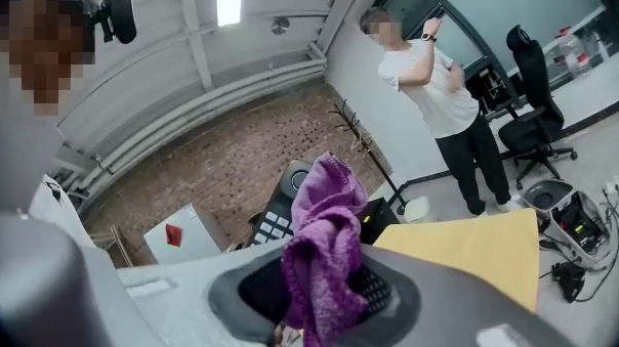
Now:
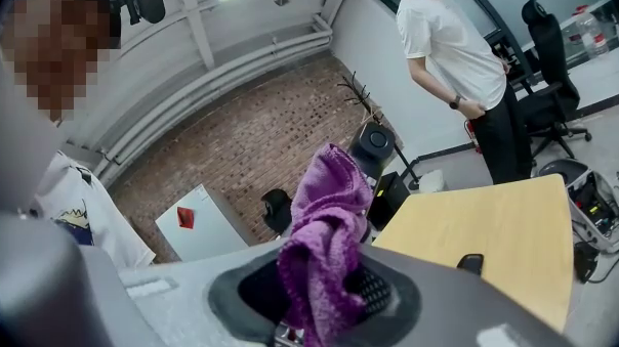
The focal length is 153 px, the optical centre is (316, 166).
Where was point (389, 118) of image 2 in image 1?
[378, 144]
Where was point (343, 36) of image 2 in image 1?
[337, 64]
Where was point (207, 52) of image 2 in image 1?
[206, 73]
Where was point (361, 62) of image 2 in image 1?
[352, 90]
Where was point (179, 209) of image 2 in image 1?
[168, 226]
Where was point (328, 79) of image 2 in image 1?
[320, 105]
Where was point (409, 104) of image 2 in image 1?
[397, 131]
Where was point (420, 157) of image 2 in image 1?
[409, 181]
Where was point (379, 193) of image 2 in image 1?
[366, 219]
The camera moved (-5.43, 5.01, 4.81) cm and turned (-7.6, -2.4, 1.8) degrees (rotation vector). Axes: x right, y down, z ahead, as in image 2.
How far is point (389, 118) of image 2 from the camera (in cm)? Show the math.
In image 1: (378, 144)
Lens distortion: small
With the camera's turn undone = (378, 144) rotated by (7.6, 2.4, -1.8) degrees = (387, 120)
Shift in x = 387 − 389 = -2 px, too small to triangulate
Estimated depth ≈ 242.5 cm
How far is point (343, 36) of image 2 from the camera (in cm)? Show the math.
In image 1: (337, 64)
Lens distortion: too large to triangulate
Estimated depth ≈ 204.7 cm
